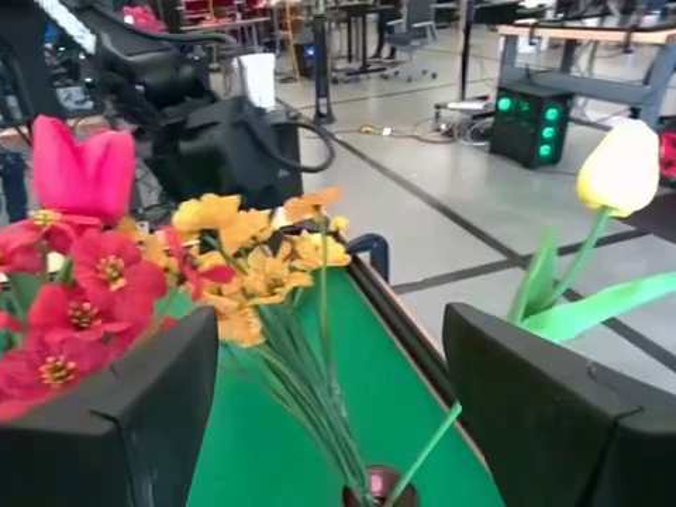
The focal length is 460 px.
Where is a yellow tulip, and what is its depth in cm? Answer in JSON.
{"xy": [620, 161], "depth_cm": 21.9}
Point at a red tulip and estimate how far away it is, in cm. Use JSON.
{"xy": [85, 161], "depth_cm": 18.9}
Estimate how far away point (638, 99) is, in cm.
277.2
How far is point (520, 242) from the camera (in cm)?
243.0
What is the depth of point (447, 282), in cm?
218.5
